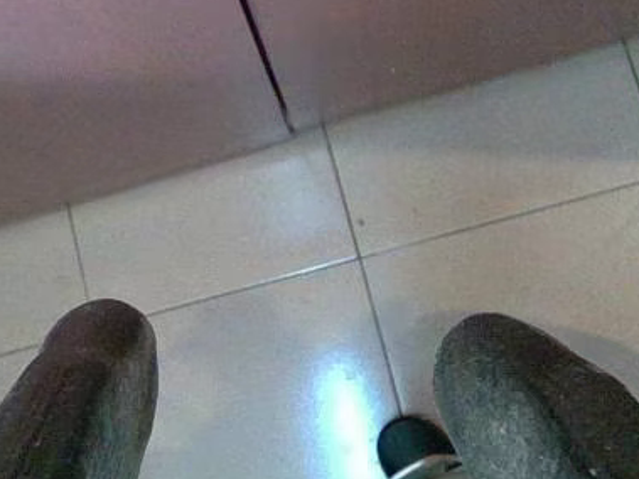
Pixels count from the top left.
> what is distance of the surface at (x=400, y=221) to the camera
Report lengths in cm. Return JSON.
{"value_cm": 67.4}
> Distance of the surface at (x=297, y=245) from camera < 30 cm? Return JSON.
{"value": false}
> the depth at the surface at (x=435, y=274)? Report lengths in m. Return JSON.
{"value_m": 0.670}
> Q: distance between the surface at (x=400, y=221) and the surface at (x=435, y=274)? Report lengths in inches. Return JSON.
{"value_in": 2.4}
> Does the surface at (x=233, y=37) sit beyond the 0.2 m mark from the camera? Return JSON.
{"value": true}
